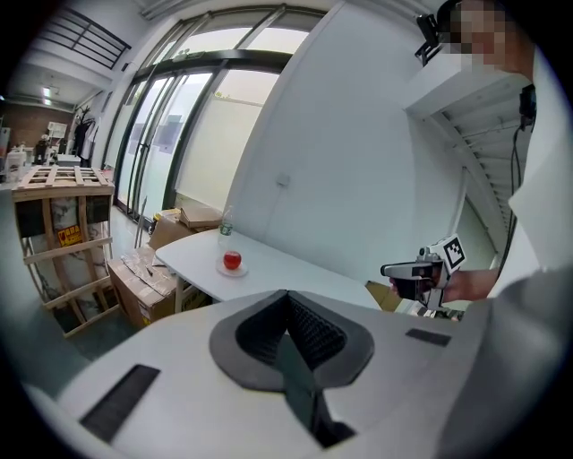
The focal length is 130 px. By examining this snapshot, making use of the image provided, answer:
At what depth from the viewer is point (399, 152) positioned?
879mm

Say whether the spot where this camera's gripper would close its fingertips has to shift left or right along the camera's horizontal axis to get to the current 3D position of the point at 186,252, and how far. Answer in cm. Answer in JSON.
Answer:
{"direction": "left", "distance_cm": 46.5}

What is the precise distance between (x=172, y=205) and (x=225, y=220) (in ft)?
4.18

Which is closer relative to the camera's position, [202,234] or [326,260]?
[202,234]

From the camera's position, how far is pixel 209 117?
3.822 feet

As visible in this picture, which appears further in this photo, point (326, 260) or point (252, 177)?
point (326, 260)

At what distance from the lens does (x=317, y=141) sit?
0.90 meters

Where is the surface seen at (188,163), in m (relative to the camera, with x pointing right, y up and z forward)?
(-1.137, 0.735, 1.271)

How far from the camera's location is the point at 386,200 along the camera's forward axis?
0.96 metres

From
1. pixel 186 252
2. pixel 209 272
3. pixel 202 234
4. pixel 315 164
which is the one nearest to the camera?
pixel 209 272

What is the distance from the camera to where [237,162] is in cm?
123.3

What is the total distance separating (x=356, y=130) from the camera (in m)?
0.87

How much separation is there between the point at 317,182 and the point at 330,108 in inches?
25.33

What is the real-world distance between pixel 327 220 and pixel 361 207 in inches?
11.73

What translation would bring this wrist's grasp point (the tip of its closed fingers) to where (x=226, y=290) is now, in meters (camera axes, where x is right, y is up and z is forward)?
(-0.227, -0.175, 0.325)

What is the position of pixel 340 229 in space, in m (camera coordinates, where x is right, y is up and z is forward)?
(0.420, -0.014, 1.019)

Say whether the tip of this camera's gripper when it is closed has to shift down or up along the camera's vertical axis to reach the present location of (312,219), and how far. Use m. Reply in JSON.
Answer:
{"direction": "up", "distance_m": 0.115}

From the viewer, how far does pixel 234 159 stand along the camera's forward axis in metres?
1.23

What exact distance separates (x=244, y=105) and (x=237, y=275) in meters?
1.66

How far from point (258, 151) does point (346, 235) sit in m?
0.95

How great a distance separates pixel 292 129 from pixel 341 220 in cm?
80.0

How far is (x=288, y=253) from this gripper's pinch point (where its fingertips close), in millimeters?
967

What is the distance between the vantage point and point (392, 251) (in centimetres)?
104.0

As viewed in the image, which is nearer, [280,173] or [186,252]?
[186,252]

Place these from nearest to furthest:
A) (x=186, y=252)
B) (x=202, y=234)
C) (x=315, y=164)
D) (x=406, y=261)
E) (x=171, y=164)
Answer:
(x=186, y=252), (x=202, y=234), (x=315, y=164), (x=406, y=261), (x=171, y=164)

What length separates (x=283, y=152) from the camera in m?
0.93

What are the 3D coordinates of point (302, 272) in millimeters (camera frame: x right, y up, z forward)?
(88, -268, 766)
